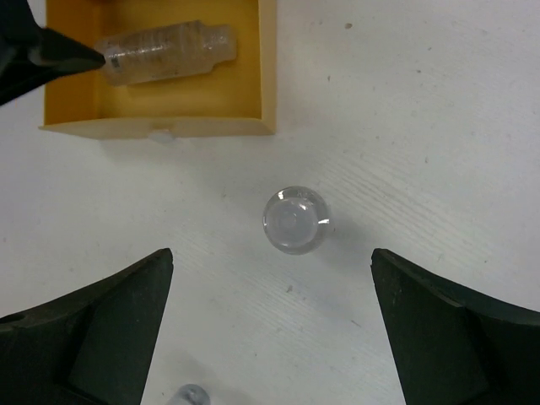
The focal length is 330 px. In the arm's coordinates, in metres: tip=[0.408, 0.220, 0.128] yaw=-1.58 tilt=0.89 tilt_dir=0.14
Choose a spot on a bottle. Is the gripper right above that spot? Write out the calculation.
Bottle: pixel (182, 50)
Going straight down, the gripper lands at: (283, 248)
Offset right in the picture ~ -0.094 m
Offset up in the picture ~ 0.158 m
Picture right, in the arm's axes = (cos(yaw), sin(yaw)) = (cos(-1.58), sin(-1.58)) = (-0.009, -1.000)
Picture up, in the arm's axes = (-sin(yaw), cos(yaw)) = (1.000, -0.009)
Move = offset right * picture right + offset up * picture up = -0.094 * (-0.009, -1.000) + 0.158 * (1.000, -0.009) = (0.159, 0.093) m
New position = tip + move = (0.408, 0.220) + (0.159, 0.093) = (0.567, 0.313) m
Length of the move = sqrt(0.159**2 + 0.093**2) = 0.184 m
Lined up (within 0.02 m)? 0.184 >= 0.02, so no
